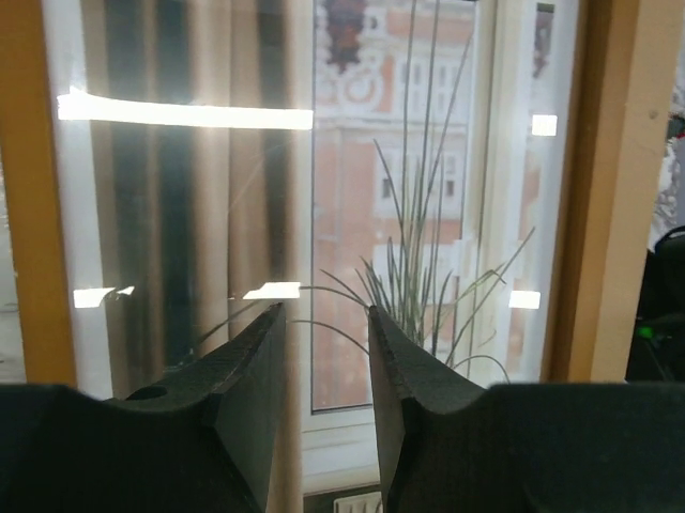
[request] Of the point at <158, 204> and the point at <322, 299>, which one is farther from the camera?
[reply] The point at <322, 299>
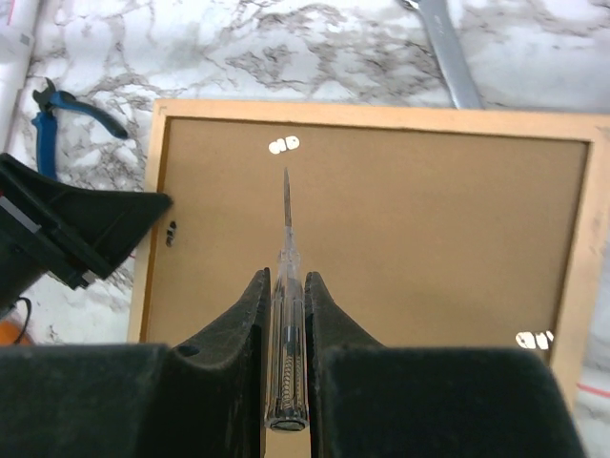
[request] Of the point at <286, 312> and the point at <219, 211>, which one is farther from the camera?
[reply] The point at <219, 211>
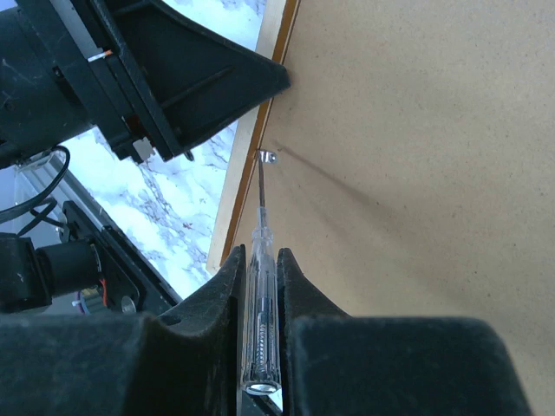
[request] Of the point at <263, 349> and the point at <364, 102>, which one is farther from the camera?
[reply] The point at <364, 102>
